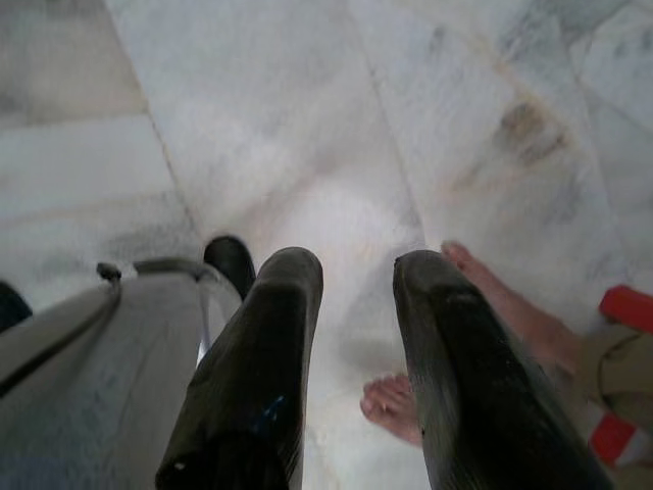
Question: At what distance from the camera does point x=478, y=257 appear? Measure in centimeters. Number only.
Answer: 67

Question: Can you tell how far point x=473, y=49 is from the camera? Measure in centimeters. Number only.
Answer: 64

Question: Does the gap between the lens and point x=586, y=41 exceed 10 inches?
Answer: Yep.

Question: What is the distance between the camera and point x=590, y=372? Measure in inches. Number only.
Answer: 21

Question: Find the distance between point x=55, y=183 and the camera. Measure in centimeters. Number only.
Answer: 58

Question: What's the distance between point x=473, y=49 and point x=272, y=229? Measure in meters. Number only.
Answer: 0.42

